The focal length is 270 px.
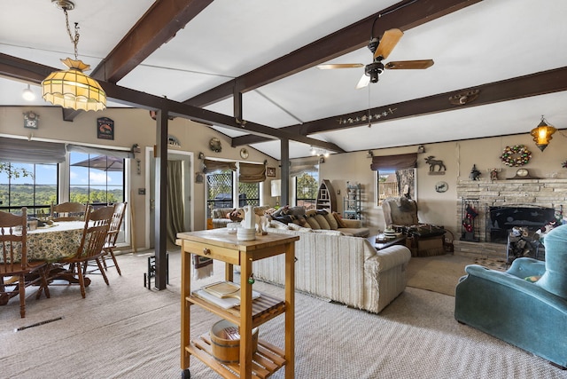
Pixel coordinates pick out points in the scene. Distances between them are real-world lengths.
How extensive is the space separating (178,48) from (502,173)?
612cm

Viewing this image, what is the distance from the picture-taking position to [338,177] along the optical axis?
7.65 metres

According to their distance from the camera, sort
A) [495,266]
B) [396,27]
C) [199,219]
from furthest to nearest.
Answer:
[199,219]
[495,266]
[396,27]

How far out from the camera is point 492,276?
227 centimetres

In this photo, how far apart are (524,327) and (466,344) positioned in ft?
1.42

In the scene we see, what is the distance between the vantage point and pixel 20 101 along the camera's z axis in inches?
158

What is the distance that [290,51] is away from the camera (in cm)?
323

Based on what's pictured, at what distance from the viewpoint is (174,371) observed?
1812 mm

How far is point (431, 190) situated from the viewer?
6.19 m

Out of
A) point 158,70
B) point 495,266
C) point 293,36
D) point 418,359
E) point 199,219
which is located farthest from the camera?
point 199,219

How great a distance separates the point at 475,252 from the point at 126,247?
6.77 meters

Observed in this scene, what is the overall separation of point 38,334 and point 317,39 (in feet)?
12.4

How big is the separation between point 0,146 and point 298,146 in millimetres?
5868

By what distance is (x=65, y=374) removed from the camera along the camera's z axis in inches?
69.8

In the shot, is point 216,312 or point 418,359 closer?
point 216,312

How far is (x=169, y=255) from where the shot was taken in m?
5.03

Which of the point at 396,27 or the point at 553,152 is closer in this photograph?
the point at 396,27

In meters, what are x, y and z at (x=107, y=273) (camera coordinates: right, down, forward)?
(-2.53, 1.21, 3.91)

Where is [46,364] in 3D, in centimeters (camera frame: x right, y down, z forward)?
(-164, 120, 188)

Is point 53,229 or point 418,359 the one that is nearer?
point 418,359

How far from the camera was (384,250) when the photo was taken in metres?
2.83

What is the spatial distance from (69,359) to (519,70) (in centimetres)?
544

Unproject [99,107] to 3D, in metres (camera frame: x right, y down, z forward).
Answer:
(-1.63, -0.72, 2.41)
